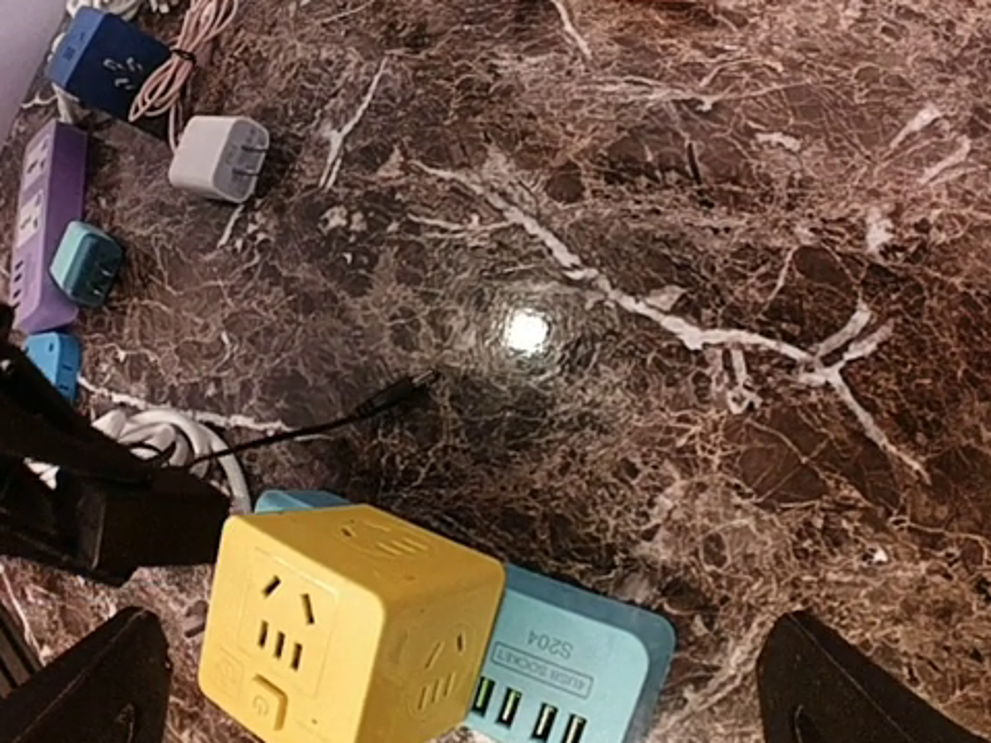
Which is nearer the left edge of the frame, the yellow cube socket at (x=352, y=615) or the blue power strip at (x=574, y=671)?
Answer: the yellow cube socket
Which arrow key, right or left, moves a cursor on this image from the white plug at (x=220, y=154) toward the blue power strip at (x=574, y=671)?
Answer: right
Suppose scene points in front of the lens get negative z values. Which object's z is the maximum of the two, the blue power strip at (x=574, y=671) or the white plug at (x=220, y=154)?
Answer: the blue power strip
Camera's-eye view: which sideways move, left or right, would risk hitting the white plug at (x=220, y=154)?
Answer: left
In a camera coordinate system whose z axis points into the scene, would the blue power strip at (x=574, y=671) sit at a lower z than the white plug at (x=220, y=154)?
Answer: yes
